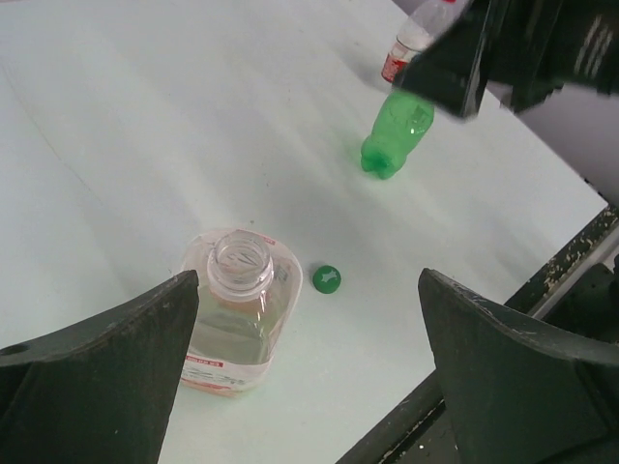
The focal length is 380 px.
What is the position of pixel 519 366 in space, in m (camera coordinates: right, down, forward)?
(0.043, 0.027, 0.078)

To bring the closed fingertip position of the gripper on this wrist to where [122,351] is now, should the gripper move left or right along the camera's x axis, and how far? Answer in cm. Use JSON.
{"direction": "left", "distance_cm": 4.4}

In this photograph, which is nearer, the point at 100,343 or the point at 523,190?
the point at 100,343

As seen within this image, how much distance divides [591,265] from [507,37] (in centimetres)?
44.5

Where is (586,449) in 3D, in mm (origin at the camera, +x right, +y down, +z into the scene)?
(46, 36, 64)

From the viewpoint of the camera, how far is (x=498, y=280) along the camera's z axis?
48.2cm

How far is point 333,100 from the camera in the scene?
0.569 metres

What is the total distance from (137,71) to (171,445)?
1.486 ft

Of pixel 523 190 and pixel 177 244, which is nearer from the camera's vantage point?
pixel 177 244

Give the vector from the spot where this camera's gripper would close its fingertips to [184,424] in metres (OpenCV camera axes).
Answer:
(-0.109, 0.146, 0.173)

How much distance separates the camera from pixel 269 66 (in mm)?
570

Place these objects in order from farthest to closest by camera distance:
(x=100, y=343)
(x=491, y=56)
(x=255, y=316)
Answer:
(x=491, y=56) > (x=255, y=316) > (x=100, y=343)

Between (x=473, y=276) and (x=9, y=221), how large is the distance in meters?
0.517

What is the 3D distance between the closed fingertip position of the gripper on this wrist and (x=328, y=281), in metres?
0.262

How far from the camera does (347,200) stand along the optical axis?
0.483m

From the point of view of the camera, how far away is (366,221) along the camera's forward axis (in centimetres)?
47.4

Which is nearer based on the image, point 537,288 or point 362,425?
point 362,425

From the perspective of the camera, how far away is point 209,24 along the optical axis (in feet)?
1.911

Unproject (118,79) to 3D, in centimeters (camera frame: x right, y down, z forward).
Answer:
(-25.2, -20.1, 48.6)

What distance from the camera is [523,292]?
1.605ft

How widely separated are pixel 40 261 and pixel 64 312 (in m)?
0.059

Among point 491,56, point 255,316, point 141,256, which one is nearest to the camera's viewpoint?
point 255,316

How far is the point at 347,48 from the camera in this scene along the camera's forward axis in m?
0.642

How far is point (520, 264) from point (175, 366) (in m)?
0.500

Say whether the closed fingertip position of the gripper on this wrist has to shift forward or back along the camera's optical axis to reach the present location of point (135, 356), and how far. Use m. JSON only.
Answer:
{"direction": "back", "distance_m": 0.052}

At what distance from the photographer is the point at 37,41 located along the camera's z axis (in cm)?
48.4

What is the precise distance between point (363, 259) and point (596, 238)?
395mm
